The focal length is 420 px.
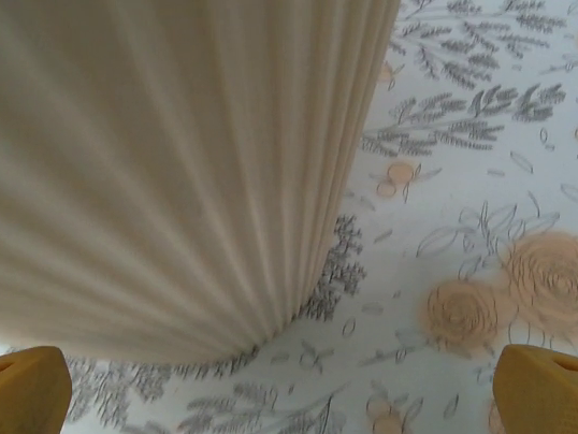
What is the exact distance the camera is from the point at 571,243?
0.177m

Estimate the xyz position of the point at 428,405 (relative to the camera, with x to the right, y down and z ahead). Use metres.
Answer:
(0.050, 0.068, 0.154)

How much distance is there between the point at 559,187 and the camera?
0.620ft

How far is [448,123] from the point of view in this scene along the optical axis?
0.680 ft

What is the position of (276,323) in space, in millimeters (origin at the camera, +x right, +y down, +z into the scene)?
(-4, 38, 151)

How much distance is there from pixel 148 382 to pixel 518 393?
129 millimetres

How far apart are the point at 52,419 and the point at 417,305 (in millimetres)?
130

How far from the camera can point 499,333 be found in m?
0.163

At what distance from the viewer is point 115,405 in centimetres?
15.9

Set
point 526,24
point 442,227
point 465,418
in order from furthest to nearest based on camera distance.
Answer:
point 526,24 → point 442,227 → point 465,418

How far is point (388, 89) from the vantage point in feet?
0.717

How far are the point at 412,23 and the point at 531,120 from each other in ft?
0.282

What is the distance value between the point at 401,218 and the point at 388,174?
0.023 m

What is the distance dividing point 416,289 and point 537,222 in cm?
6.2

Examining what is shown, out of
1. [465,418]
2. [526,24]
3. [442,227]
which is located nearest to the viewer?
[465,418]

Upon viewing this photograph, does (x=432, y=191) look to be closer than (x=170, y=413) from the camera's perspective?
No

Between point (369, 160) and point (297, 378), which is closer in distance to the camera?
point (297, 378)

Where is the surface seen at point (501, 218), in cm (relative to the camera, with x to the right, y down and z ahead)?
(9.2, 0.1, 18.4)

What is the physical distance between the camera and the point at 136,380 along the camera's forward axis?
0.162 meters

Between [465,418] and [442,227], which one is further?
[442,227]

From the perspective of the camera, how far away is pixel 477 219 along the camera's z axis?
0.184 meters

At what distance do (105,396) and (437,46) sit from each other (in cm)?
23.2

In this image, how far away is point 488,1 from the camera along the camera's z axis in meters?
0.243
